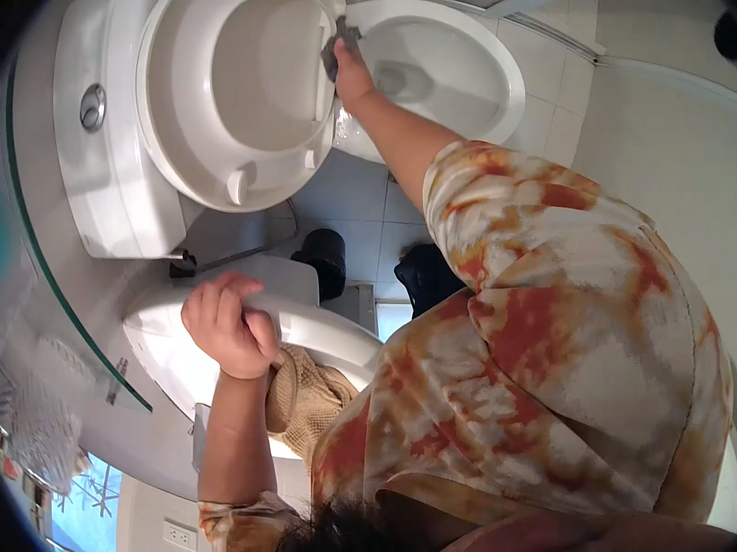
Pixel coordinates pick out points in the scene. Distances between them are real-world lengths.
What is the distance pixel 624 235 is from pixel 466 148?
0.612 feet

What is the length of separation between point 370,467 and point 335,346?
150 mm

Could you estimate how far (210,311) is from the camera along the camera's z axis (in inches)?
9.38

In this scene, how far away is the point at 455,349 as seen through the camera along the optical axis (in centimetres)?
18.1

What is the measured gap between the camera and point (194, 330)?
251 mm

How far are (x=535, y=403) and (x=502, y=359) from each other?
3.2 centimetres

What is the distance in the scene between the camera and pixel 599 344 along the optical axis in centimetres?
8.6

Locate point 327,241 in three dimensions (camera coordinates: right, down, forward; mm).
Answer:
(-166, -140, 1129)

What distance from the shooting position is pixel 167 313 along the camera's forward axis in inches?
10.92

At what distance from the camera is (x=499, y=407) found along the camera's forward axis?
12.3 cm

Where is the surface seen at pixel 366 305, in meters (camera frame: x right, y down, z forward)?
(-0.010, 0.121, 1.168)

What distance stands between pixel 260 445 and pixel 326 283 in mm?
667

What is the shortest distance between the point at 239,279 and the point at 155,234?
0.101 metres

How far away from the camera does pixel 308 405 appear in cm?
56.0

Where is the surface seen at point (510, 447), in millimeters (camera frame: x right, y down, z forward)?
(65, 81, 103)

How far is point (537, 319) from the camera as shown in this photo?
12.0 cm

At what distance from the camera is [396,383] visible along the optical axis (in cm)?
20.9
